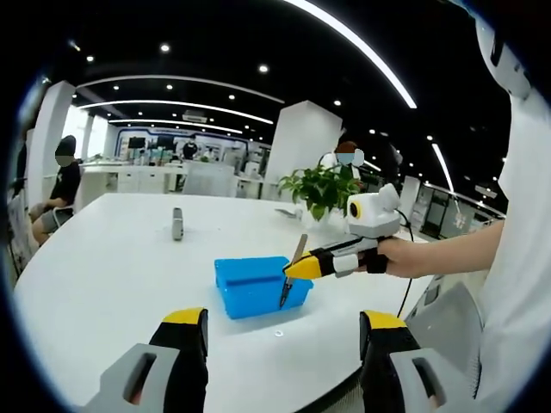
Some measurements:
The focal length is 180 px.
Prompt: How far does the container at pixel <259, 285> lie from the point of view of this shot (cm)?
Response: Approximately 37.4cm.

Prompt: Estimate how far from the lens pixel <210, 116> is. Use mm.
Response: Its depth is about 4246mm.

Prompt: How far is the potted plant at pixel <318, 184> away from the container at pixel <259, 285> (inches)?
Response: Around 20.5in, point to point.

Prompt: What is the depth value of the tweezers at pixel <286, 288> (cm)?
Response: Estimated at 25.0cm.

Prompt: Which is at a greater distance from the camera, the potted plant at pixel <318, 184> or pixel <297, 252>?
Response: That would be the potted plant at pixel <318, 184>.

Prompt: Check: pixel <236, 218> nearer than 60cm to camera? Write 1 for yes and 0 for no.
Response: 0

